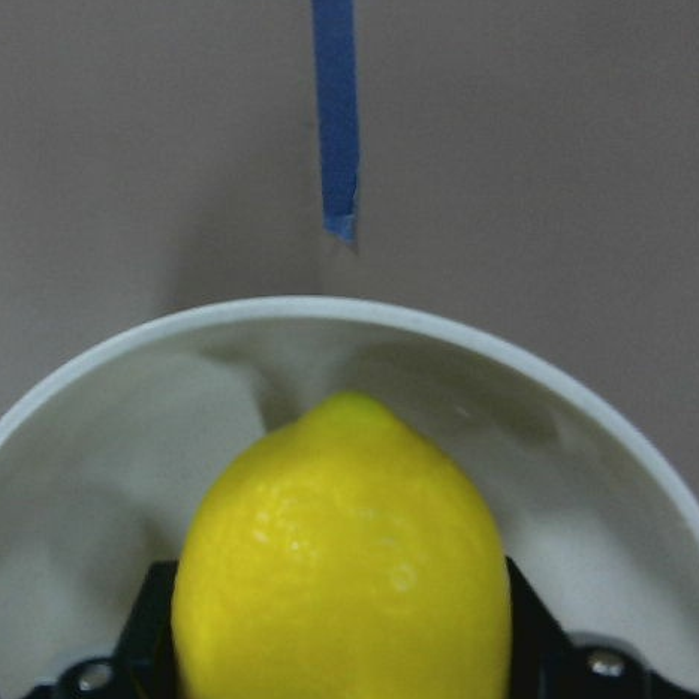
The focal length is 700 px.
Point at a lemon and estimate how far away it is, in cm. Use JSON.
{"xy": [342, 572], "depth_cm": 12.2}
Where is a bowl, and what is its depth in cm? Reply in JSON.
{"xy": [83, 487], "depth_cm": 16.5}
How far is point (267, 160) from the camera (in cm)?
17.9
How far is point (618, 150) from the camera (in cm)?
16.6
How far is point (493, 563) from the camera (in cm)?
13.0
